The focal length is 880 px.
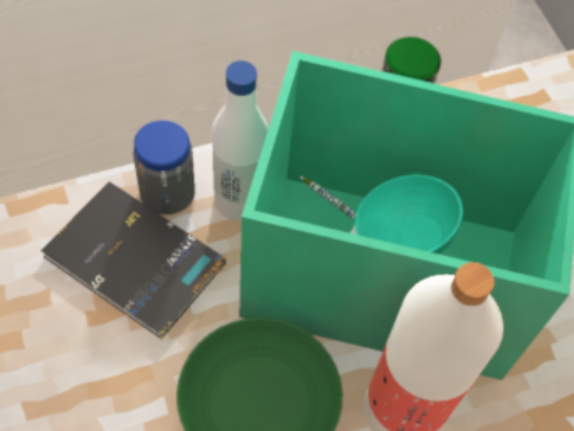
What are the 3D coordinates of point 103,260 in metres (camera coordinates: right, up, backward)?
(-0.205, -0.051, -0.986)

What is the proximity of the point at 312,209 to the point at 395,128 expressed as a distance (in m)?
0.165

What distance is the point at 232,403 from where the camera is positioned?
0.921 m

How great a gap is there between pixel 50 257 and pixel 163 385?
0.638ft

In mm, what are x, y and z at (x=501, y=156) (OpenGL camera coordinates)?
(229, 63, -936)

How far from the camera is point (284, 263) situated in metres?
0.845

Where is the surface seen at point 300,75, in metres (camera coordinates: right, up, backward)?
(0.015, 0.142, -0.905)

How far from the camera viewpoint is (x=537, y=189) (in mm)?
970

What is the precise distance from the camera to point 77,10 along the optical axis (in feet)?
4.266

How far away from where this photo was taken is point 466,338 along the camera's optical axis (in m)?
0.694

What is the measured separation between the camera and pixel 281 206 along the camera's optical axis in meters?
1.051

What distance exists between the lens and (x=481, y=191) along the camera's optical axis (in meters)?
0.997

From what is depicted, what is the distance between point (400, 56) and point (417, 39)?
0.034 meters

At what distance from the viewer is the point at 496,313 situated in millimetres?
717

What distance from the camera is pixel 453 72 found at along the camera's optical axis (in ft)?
5.864
